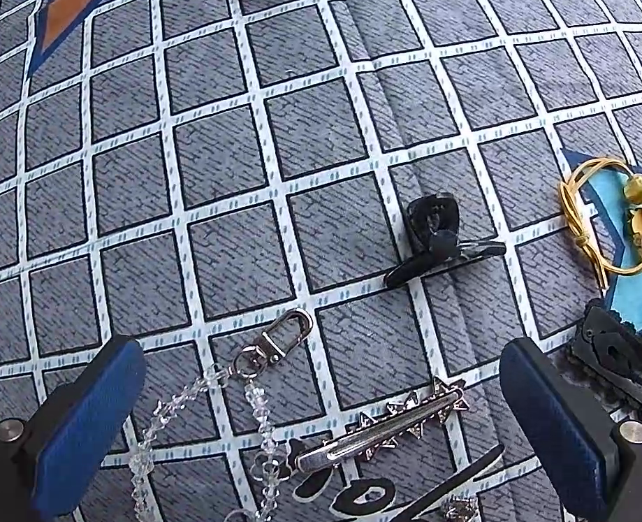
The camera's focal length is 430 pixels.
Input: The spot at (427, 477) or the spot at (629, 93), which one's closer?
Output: The spot at (427, 477)
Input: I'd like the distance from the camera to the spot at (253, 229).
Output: Approx. 159 mm
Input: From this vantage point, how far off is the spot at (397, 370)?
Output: Approx. 150 mm
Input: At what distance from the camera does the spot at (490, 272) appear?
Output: Approx. 153 mm
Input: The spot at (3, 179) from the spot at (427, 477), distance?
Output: Approx. 228 mm
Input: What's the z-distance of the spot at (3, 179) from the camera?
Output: Approx. 166 mm
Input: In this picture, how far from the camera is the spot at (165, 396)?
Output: Approx. 150 mm
